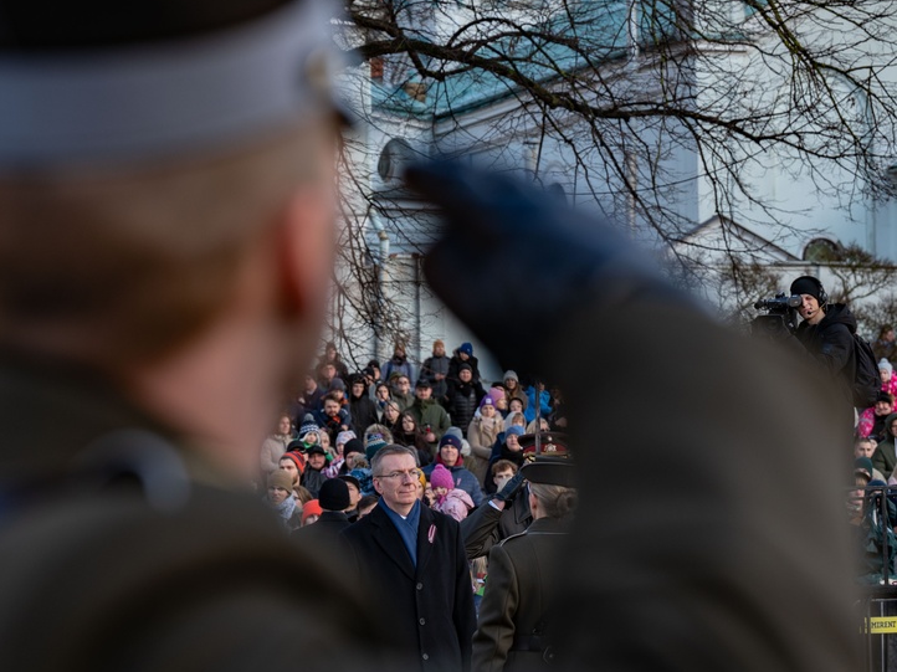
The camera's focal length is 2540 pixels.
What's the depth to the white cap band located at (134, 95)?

Around 130.9 cm

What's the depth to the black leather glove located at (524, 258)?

Around 132.5 cm

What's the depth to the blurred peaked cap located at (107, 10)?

Around 131.1 cm

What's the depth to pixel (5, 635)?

Around 124.9 cm

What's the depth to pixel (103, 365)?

Around 131.5 cm

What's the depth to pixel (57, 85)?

Around 131.1 cm

